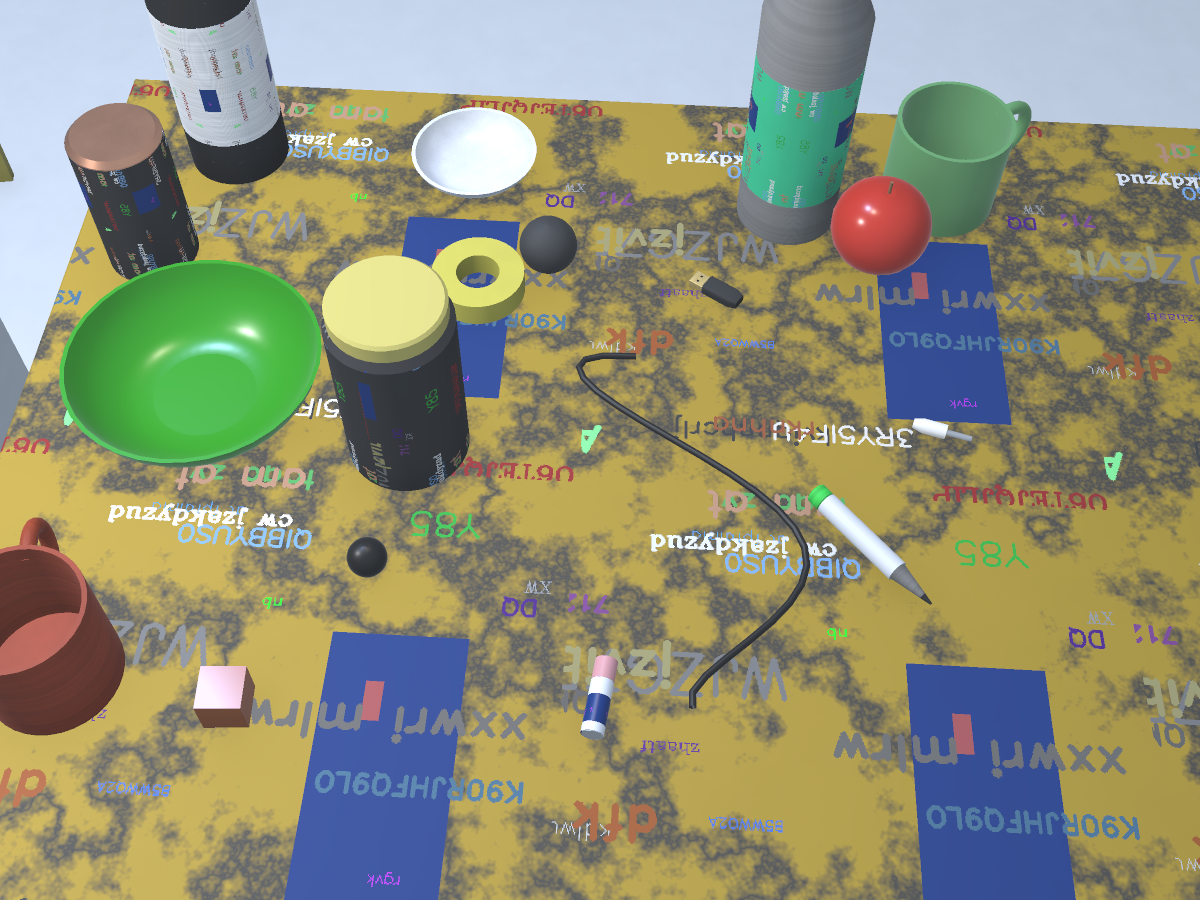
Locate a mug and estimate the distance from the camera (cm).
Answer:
(955,135), 110.9 cm

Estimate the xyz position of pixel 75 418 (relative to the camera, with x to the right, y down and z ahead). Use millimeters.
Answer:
(-342, -21, 923)

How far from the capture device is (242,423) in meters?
0.973

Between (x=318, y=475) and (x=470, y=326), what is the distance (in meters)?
0.162

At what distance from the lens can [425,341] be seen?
833mm

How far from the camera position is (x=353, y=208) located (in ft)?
3.597

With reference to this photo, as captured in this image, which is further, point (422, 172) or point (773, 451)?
point (422, 172)

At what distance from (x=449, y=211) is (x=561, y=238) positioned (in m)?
0.115

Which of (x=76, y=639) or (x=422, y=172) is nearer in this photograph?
(x=76, y=639)

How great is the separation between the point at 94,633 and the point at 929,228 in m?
0.631

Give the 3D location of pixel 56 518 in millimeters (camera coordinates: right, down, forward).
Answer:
(-359, 45, 933)

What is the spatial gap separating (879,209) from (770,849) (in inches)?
18.11

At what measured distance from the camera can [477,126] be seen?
1134 millimetres

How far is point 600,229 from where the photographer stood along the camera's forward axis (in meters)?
1.087

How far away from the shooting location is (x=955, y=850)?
813mm

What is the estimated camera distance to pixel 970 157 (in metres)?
1.116

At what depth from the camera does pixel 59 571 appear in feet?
2.763

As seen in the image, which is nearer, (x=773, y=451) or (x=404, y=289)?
(x=404, y=289)
